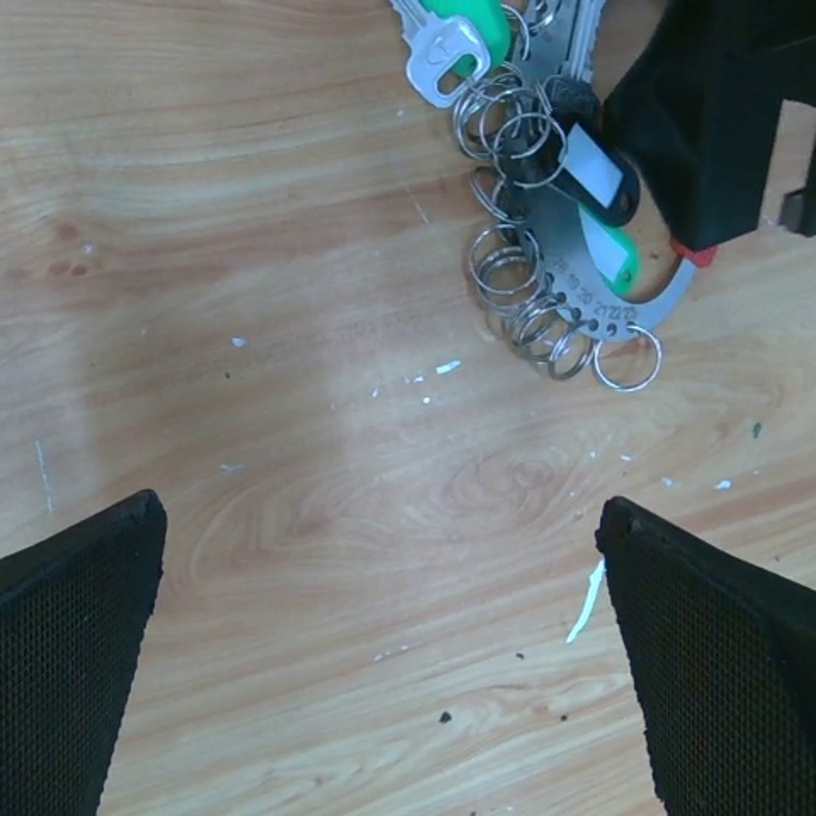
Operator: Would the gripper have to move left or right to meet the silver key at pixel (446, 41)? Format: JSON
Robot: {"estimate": "right"}
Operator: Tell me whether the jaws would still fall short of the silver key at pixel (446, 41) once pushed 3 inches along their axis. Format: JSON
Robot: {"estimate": true}
